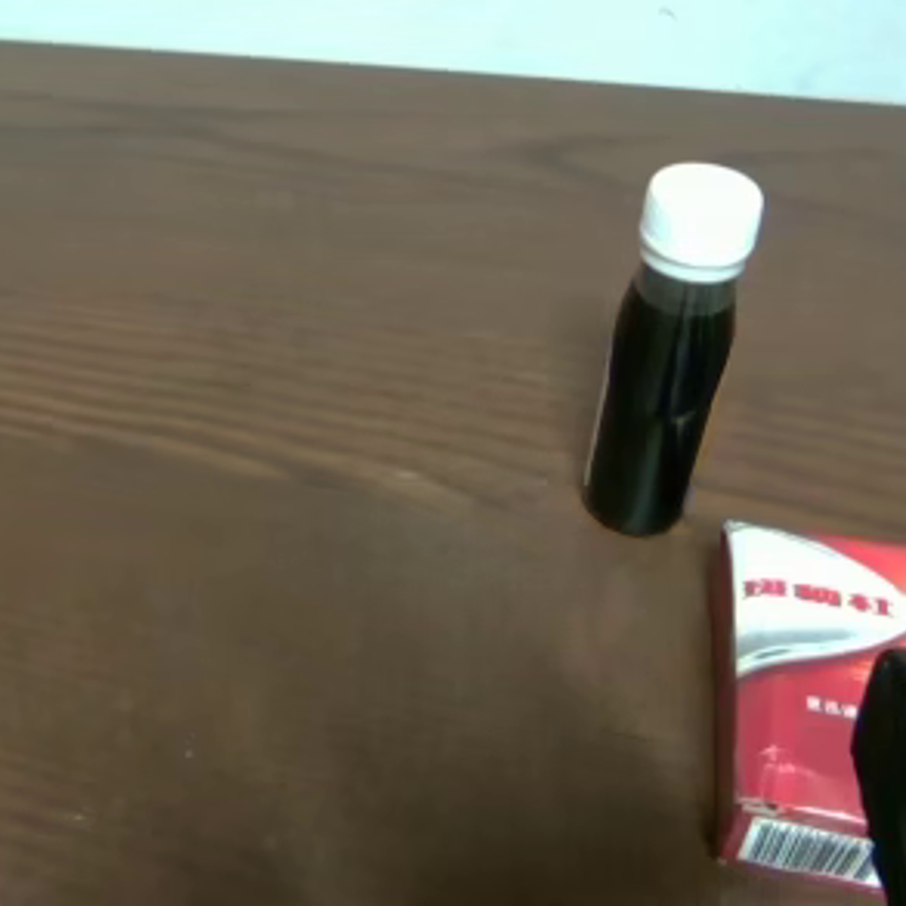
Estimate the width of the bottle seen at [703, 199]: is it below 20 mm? no
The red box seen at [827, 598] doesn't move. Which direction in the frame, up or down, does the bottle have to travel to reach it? down
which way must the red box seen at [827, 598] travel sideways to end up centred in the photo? left
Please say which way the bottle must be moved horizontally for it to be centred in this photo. left
